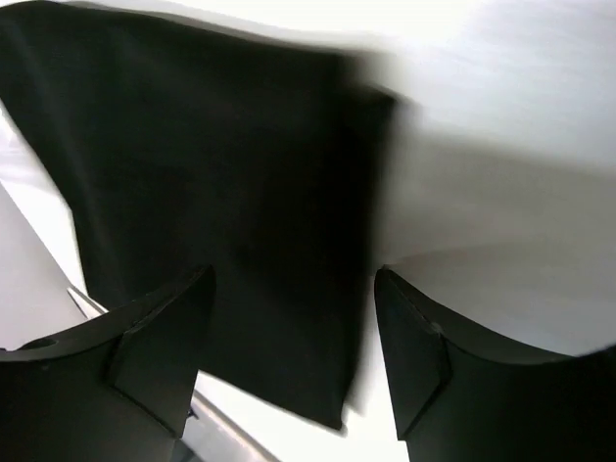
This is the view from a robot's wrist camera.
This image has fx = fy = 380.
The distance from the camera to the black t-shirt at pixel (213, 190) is 6.6 inches.
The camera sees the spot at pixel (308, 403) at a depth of 9.6 inches.
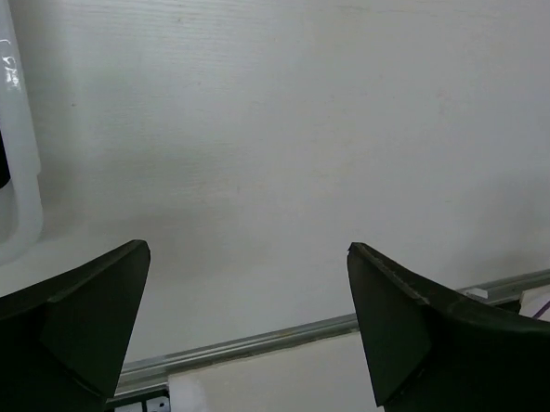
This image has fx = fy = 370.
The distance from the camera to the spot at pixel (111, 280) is 4.5 inches.
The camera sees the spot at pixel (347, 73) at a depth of 15.5 inches.
